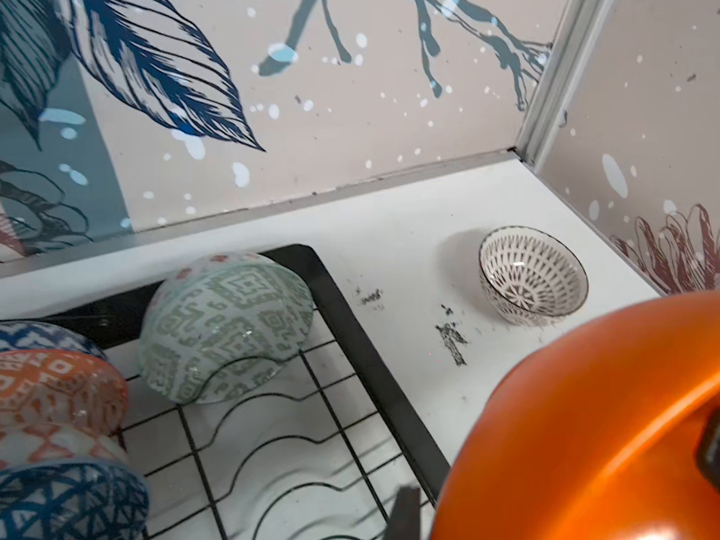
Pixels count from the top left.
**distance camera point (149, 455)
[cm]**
34 centimetres.

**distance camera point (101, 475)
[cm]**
26 centimetres.

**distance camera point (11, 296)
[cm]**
43 centimetres.

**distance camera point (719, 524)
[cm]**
11 centimetres.

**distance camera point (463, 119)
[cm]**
63 centimetres.

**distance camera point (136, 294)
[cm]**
37 centimetres.

